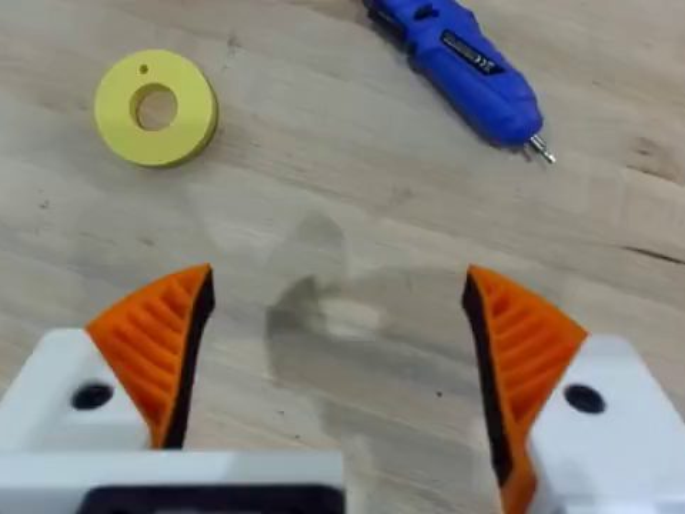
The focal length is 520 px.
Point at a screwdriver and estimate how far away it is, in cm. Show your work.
Pixel: (430, 26)
Edges: (444, 94), (495, 50)
Span in pixels = sqrt((495 - 444)^2 + (94 - 50)^2) = 67 px
Real span: about 4.5 cm
Distance from the camera = focal length * real span / span in pixels = 520 * 4.5 / 67 = 34.9 cm
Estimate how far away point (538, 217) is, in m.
0.40
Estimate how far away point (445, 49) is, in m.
0.36
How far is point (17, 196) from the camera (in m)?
0.41
